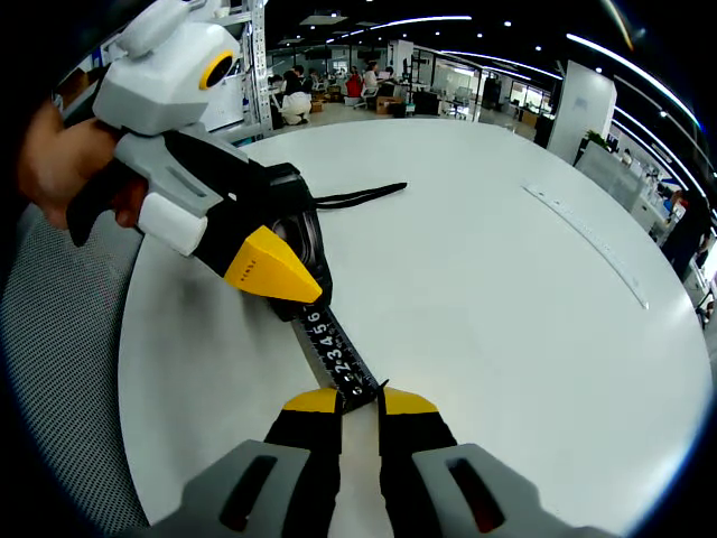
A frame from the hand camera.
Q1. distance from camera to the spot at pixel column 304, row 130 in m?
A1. 0.477

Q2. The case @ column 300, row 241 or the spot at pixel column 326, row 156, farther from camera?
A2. spot at pixel column 326, row 156

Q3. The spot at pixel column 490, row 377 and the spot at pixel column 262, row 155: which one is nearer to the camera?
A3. spot at pixel column 490, row 377

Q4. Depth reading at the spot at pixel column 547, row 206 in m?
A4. 0.279

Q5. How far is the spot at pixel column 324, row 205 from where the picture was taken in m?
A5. 0.239

